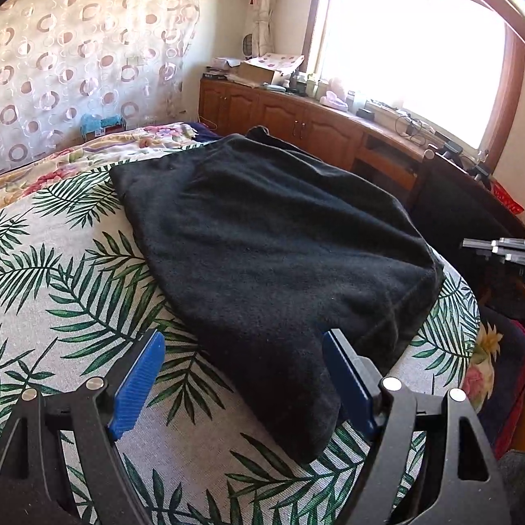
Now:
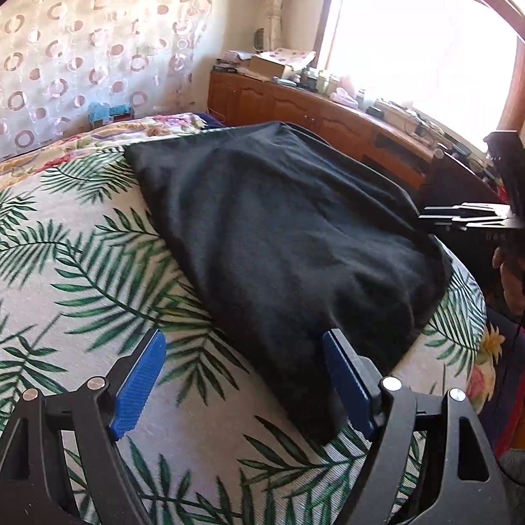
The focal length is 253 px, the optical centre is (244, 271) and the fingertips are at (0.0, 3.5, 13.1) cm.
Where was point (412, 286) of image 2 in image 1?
[399, 300]
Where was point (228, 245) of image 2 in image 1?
[212, 267]
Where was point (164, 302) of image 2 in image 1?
[152, 326]
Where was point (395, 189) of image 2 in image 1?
[384, 197]
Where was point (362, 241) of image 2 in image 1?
[348, 257]
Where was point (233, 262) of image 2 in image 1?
[217, 285]
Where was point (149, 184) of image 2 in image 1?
[132, 208]
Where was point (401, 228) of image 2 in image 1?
[390, 239]
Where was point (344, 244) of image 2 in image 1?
[329, 261]
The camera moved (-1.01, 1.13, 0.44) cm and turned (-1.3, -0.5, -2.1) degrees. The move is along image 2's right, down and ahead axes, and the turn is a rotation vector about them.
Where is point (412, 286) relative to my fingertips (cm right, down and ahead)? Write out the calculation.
In image 1: (399, 300)
Lens distortion: too large to triangulate
Depth by eye ≈ 17.6 cm
Right of the camera ≈ 14.0 cm
Down from the camera ≈ 1.2 cm
Offset = (right, down, depth) - fingertips = (14.0, 1.2, 17.6) - (0.0, 3.5, 13.1) = (14.0, -2.3, 4.5) cm
Is that point where the fingertips would close? no
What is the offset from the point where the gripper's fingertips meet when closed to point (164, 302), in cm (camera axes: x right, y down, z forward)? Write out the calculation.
In image 1: (152, 326)
Lens distortion: too large to triangulate
Depth by eye ≈ 15.6 cm
Right of the camera ≈ -5.2 cm
Down from the camera ≈ 2.0 cm
Offset = (right, down, depth) - fingertips = (-5.2, 2.0, 15.6) - (0.0, 3.5, 13.1) = (-5.2, -1.5, 2.5) cm
Is that point where the fingertips would close? no
